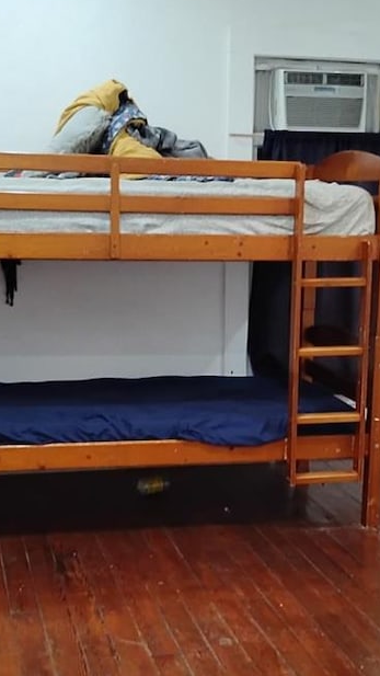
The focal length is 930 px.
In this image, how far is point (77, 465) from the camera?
3.25m

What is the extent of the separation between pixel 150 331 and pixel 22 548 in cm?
134

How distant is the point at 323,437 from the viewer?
3475 millimetres

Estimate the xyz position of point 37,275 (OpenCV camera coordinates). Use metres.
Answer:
(-0.67, -0.27, 4.14)

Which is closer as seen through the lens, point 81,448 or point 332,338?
point 81,448

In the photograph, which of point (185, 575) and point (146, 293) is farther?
point (146, 293)

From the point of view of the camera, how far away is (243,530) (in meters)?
3.52

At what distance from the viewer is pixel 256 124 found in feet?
14.3

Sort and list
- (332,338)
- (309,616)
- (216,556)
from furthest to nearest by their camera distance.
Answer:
1. (332,338)
2. (216,556)
3. (309,616)

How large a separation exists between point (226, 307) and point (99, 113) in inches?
43.8

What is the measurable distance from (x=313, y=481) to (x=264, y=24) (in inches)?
83.4

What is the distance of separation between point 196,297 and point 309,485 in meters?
1.01

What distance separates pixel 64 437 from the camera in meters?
3.26

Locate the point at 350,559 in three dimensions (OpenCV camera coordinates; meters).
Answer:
(0.57, 0.78, 3.23)

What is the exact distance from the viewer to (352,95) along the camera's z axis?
4.42m

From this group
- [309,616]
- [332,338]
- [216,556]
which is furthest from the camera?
[332,338]

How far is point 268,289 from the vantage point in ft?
14.2

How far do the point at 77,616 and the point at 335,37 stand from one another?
2.90 m

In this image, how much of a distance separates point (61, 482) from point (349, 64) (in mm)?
2354

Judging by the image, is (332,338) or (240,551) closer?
(240,551)

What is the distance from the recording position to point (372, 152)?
440cm

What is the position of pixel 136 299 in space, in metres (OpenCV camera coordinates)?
(-0.25, -0.17, 4.26)

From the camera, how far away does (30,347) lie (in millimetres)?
4168
